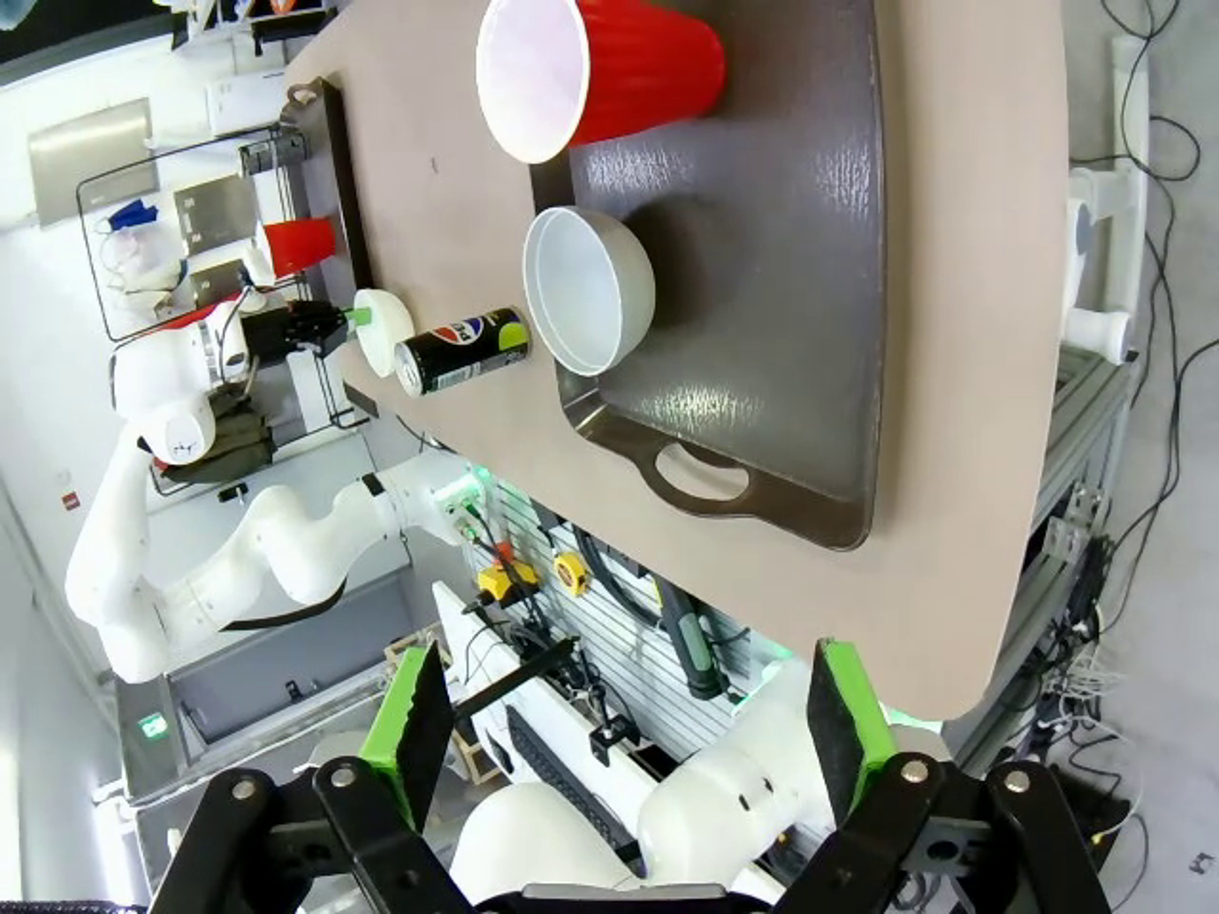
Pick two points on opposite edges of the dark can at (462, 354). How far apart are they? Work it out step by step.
Physical size ≈ 4.9 cm
Edge pixels: (453, 325), (470, 377)
Size in pixels = √((470 − 453)² + (377 − 325)²) = 55 px
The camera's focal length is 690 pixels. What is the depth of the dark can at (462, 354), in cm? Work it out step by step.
Distance = focal length × physical size / size in pixels = 690 × 4.9 / 55 = 61.5 cm
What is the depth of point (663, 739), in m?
1.019
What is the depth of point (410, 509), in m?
1.142
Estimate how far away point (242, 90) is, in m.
3.085
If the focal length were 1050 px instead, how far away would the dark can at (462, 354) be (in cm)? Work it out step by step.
Distance = focal length × physical size / size in pixels = 1050 × 4.9 / 55 = 93.5 cm
